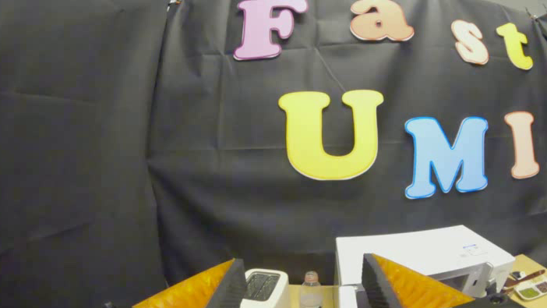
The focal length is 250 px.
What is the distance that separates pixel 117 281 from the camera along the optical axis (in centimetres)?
60.6

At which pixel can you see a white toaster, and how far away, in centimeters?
(263, 305), 48.1 centimeters

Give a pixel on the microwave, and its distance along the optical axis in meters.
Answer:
(418, 253), 0.498 meters

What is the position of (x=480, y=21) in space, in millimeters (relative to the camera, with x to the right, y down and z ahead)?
(971, -730, 710)

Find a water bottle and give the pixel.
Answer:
[310,300]

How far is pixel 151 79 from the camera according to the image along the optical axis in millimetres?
852

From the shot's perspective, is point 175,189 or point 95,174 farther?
point 175,189

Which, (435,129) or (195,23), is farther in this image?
(195,23)

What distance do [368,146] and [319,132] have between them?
167 mm

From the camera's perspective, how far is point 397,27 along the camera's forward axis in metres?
0.786

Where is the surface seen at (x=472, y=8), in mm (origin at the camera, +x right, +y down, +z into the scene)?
(958, -823, 719)

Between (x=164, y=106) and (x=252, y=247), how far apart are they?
2.176 feet

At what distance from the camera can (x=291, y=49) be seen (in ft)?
2.813

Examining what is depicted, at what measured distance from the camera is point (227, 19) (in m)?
0.904

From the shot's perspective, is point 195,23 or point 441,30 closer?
point 441,30

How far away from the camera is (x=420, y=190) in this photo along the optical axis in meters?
0.745

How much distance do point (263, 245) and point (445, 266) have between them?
574 millimetres

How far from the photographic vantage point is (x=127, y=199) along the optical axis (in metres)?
0.729

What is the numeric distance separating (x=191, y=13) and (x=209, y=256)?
45.97 inches

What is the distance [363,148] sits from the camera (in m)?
0.769
